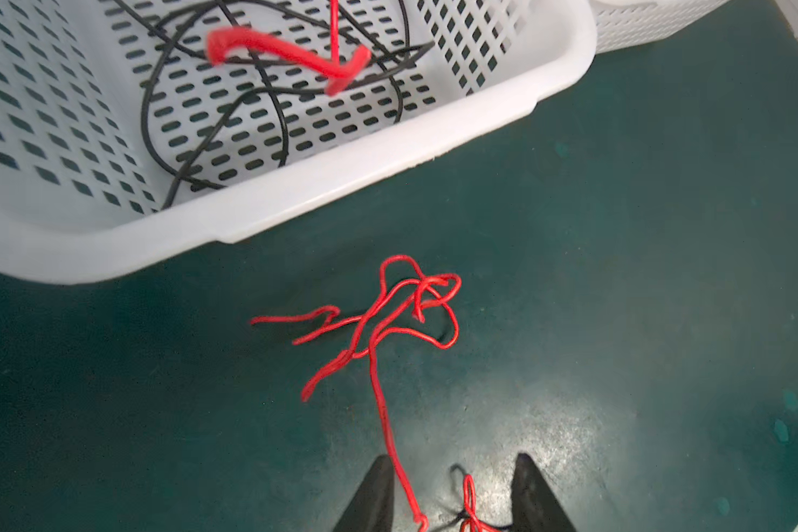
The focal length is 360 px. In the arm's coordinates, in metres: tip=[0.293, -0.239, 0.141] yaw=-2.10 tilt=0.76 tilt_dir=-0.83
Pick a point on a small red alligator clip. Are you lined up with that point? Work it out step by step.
Small red alligator clip: pixel (226, 39)
Going straight down, the gripper lands at: (387, 421)
Error right in the picture ≈ -0.111 m
Error up in the picture ≈ 0.217 m
Picture right, in the arm's axes = (cos(yaw), sin(yaw)) = (cos(-2.10), sin(-2.10)) = (-0.505, -0.863)
Picture up, in the arm's axes = (-sin(yaw), cos(yaw)) = (0.863, -0.505)
Move = error right × picture right + error up × picture up = -0.111 × (-0.505, -0.863) + 0.217 × (0.863, -0.505) = (0.243, -0.014) m
Goal = tip + move = (0.293, -0.239) + (0.243, -0.014) = (0.536, -0.253) m
Length of the move = √(0.243² + (-0.014)²) = 0.243 m
Lined up (within 0.02 m)? 0.243 ≥ 0.02, so no
